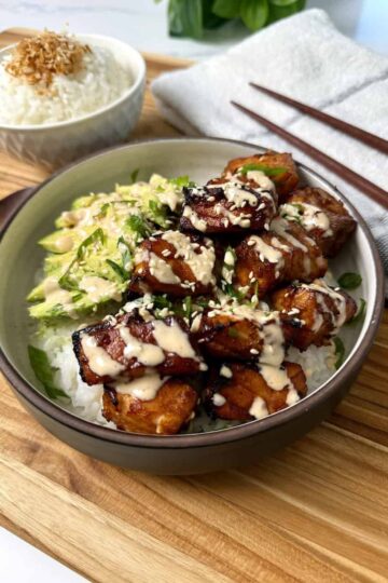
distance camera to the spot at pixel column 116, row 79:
54.8 centimeters.
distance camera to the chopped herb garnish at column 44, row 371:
41.7 centimeters.
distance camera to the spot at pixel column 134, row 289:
39.9 centimeters.
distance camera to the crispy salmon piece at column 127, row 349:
36.5 centimeters.
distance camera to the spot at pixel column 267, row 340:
37.2 centimeters.
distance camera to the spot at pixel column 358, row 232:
43.3 centimeters.
